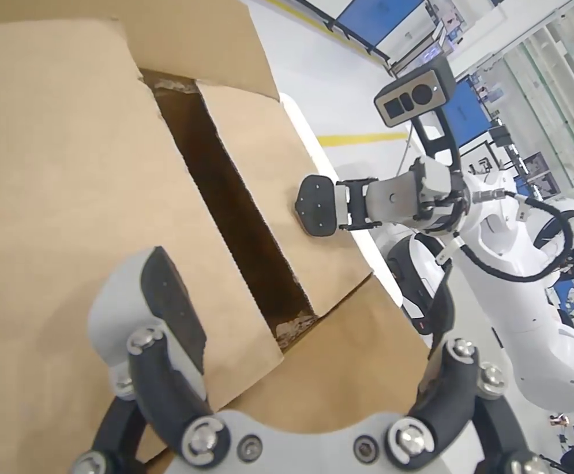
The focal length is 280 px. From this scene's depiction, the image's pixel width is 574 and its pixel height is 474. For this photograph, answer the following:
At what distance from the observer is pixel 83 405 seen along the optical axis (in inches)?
4.38

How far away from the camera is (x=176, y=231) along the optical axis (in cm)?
17.0

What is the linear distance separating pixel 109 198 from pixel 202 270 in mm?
63

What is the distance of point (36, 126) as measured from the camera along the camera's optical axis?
0.146m

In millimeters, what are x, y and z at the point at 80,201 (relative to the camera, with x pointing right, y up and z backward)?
(-104, 18, -144)

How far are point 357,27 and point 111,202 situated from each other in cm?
501.3

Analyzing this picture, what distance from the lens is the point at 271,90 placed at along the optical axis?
1.084ft

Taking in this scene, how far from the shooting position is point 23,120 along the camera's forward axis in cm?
14.4

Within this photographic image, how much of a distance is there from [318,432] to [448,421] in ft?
0.475

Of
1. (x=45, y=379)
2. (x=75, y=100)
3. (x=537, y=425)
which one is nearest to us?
(x=45, y=379)

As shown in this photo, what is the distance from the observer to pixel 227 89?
282 millimetres

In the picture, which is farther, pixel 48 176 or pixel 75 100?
pixel 75 100

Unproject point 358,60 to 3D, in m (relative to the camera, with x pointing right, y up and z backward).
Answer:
(1.024, 2.542, -3.999)

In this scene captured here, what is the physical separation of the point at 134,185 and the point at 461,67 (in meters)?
8.384

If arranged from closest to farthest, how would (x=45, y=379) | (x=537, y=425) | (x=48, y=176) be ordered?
(x=45, y=379), (x=48, y=176), (x=537, y=425)

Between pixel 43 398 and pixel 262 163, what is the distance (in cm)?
22.3

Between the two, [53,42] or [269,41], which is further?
[269,41]

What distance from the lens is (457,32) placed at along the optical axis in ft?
19.892

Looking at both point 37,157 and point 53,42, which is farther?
point 53,42

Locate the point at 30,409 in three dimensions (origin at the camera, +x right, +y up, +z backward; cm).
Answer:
(-9.9, -6.5, -10.1)

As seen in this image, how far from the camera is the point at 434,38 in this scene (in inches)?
214.31

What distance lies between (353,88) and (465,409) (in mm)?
3861

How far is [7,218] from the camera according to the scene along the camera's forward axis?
122mm
